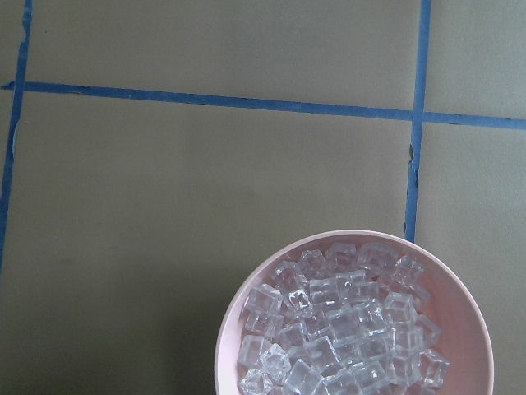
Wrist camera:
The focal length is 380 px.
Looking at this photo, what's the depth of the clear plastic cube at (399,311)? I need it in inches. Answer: 12.1 in.
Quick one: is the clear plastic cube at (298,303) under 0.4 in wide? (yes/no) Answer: No.
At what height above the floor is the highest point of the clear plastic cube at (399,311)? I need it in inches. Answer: 2.6 in.
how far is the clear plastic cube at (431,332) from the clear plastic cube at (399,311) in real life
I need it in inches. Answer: 1.6 in.
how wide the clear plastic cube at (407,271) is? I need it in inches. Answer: 0.8 in.
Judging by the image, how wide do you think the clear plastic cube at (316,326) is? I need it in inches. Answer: 0.9 in.
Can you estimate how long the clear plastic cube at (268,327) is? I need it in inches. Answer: 1.2 in.
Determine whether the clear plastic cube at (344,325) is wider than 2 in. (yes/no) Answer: No.
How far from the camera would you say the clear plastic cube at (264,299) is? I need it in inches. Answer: 12.7 in.
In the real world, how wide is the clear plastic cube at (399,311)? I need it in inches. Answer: 1.0 in.
